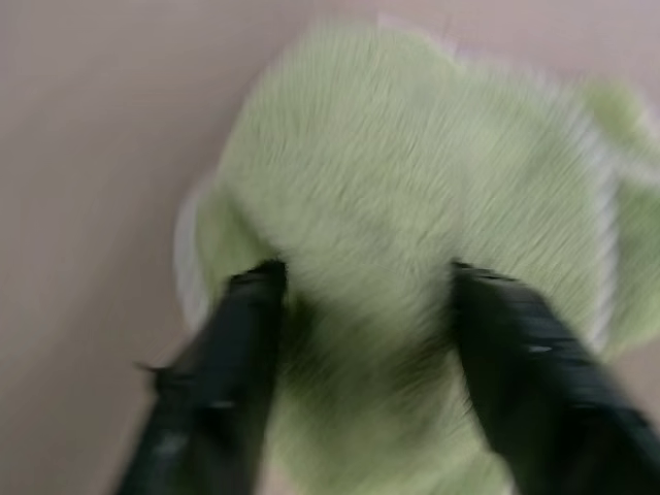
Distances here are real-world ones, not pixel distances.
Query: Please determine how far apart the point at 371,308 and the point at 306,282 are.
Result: about 1.4 cm
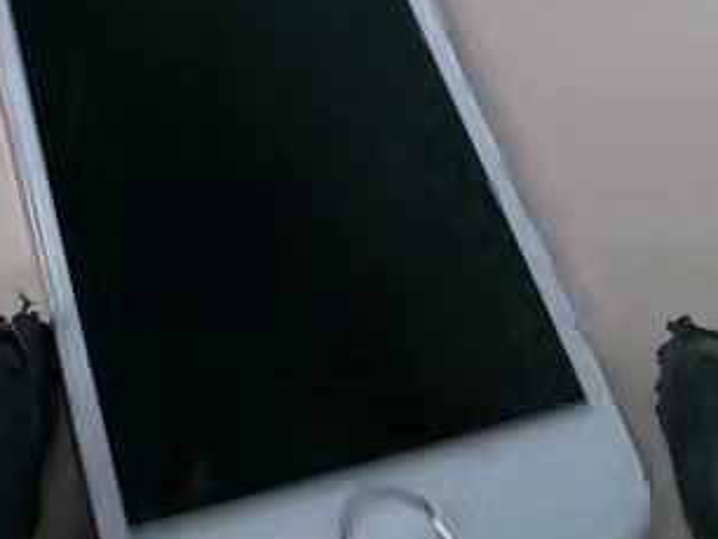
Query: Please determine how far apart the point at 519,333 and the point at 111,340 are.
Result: about 4.4 cm
